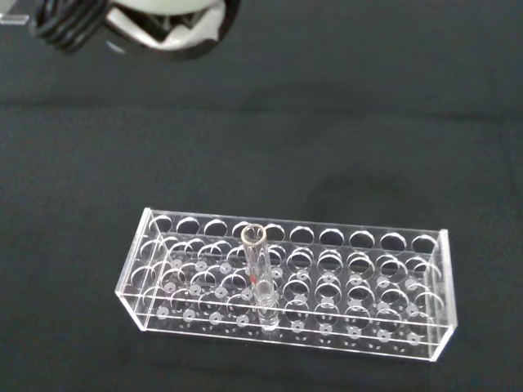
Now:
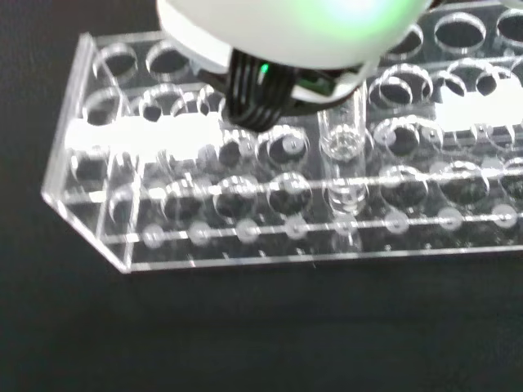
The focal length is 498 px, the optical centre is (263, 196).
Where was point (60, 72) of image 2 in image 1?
[124, 201]
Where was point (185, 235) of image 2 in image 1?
[180, 316]
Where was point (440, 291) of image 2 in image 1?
[311, 370]
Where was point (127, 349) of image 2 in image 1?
[138, 376]
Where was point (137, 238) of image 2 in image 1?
[153, 314]
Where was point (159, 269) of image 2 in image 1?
[162, 331]
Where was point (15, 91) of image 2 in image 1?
[95, 209]
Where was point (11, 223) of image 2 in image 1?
[83, 292]
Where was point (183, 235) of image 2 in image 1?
[179, 316]
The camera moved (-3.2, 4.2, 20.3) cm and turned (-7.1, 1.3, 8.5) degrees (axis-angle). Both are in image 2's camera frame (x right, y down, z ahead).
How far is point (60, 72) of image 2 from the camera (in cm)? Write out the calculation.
Same point in image 1: (124, 201)
Lens distortion: small
Corrected for the turn = (124, 201) rotated by (7.1, -1.3, -8.5) degrees = (109, 161)
Parallax in y = 161 - 72 = 89 px
Pixels from centre = 161 - 196 = -35 px
Depth = (focal length × move down - pixels from centre × move ahead) / parallax = (498 × 4.2 - (-35) × 20.3) / 89 = (2091.6 - (-710.5)) / 89 = 2802.1 / 89 = 31.5 cm
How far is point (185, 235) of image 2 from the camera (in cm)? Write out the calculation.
Same point in image 1: (180, 316)
Lens distortion: small
Corrected for the turn = (180, 316) rotated by (7.1, -1.3, -8.5) degrees = (184, 264)
Parallax in y = 264 - 235 = 29 px
Pixels from centre = 264 - 196 = 68 px
Depth = (focal length × move down - pixels from centre × move ahead) / parallax = (498 × 4.2 - 68 × 20.3) / 29 = (2091.6 - 1380.4) / 29 = 711.2 / 29 = 24.5 cm
